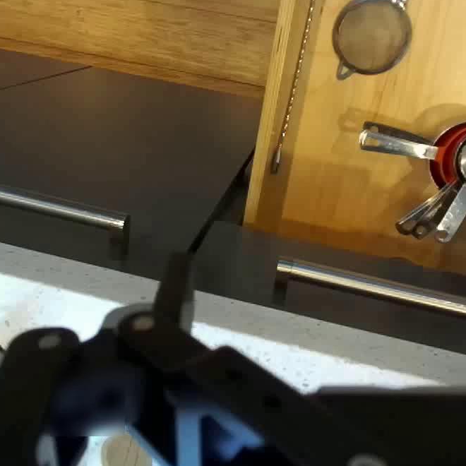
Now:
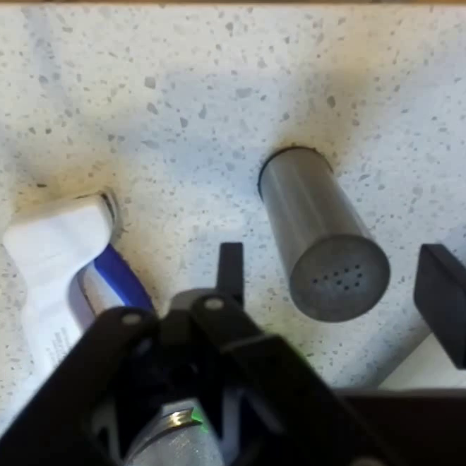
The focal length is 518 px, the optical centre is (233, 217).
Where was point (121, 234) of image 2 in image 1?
out of view
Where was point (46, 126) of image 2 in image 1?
out of view
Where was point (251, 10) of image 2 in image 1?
out of view
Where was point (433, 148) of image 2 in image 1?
hidden
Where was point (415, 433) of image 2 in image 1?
on the gripper
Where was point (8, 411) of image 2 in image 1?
out of view
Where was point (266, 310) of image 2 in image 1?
out of view
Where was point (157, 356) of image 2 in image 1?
on the gripper
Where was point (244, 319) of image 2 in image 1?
on the gripper
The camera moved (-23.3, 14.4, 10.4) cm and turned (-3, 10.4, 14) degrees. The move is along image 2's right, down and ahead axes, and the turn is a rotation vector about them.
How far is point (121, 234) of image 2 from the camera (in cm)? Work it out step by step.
Match in image 1: out of view, so can't triangulate
Depth ≈ 23.6 cm
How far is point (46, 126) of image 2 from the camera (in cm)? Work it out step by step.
Match in image 1: out of view, so can't triangulate
Depth ≈ 21.1 cm
